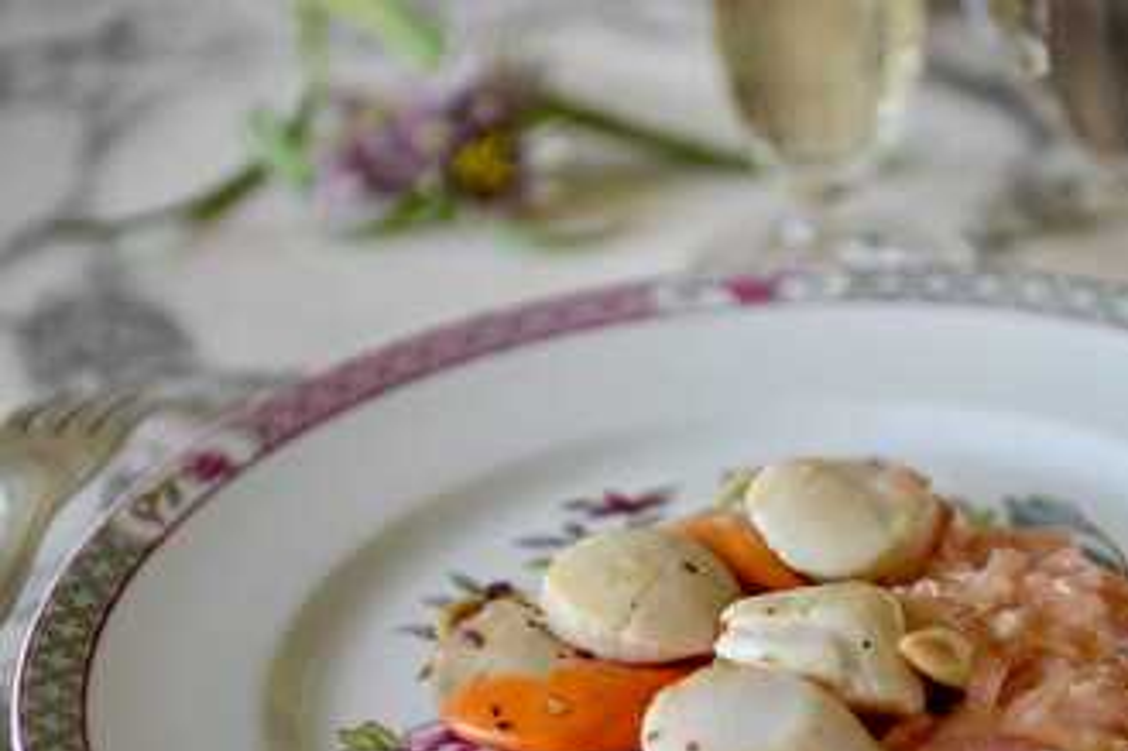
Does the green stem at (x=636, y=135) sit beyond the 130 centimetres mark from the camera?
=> No
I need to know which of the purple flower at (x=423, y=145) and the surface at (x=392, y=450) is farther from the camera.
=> The purple flower at (x=423, y=145)
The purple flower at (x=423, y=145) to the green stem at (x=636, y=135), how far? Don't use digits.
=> Six centimetres
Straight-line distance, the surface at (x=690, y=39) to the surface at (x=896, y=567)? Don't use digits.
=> Thirty-five centimetres
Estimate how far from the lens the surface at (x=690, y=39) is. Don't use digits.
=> Ninety-two centimetres
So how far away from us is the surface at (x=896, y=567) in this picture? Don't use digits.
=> Sixty-one centimetres
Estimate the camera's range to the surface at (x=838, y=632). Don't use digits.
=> Fifty-seven centimetres
